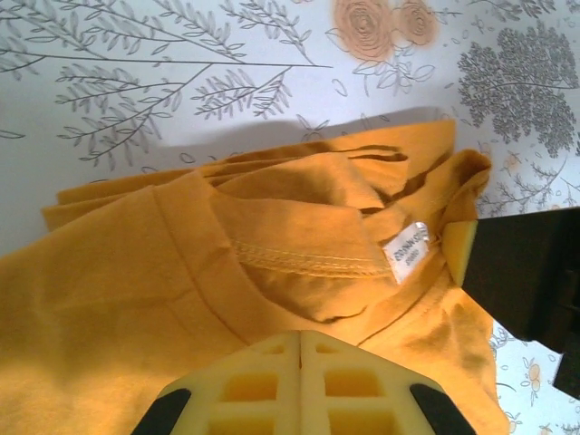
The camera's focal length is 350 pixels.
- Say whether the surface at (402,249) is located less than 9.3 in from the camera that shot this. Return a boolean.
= True
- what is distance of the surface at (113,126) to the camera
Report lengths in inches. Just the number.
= 5.4
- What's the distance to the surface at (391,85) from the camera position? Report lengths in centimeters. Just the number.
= 20.3
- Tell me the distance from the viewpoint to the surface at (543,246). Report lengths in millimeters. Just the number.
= 142
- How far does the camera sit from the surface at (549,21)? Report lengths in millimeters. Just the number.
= 282
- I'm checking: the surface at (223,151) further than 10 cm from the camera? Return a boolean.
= True
